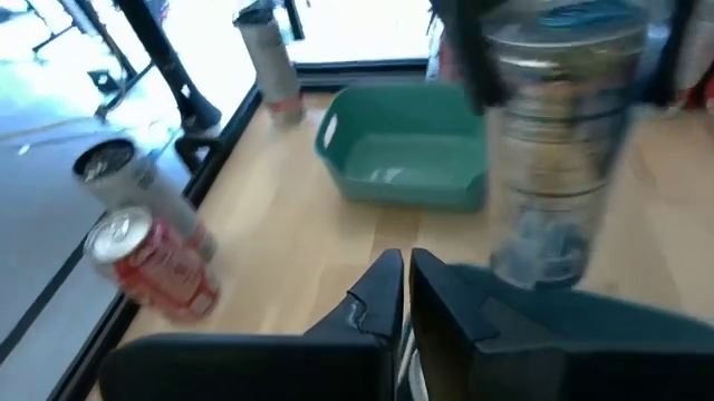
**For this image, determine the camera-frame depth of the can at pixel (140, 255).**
28.8 centimetres

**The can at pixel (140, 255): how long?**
12.9 centimetres

